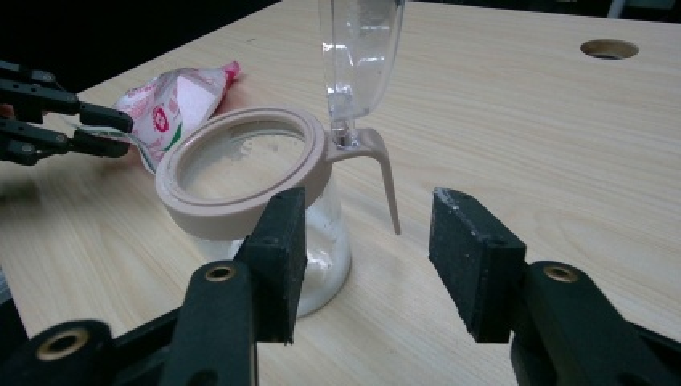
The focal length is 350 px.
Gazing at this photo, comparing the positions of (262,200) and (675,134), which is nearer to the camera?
(262,200)

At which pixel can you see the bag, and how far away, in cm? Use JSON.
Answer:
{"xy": [172, 103], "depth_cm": 31.1}

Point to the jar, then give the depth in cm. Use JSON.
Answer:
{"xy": [241, 172], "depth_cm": 18.2}

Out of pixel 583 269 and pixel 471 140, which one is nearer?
pixel 583 269

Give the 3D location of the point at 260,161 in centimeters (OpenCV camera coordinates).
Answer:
(-4.1, -1.6, 18.1)

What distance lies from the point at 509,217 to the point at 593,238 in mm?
46

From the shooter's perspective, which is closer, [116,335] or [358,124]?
[116,335]

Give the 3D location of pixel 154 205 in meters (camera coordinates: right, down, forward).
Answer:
(-0.153, 0.010, 0.287)

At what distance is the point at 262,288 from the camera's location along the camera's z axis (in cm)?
7.2

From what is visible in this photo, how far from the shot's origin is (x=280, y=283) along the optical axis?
7.2 cm

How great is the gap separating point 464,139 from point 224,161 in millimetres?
196

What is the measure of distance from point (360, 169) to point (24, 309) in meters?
0.250

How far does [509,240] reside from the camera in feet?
0.235

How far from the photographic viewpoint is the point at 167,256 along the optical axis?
24.5 cm

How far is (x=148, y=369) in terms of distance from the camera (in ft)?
0.202

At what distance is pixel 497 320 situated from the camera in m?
0.075

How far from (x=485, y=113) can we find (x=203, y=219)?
0.264m

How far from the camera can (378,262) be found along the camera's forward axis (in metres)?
0.215

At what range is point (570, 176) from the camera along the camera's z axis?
242 mm
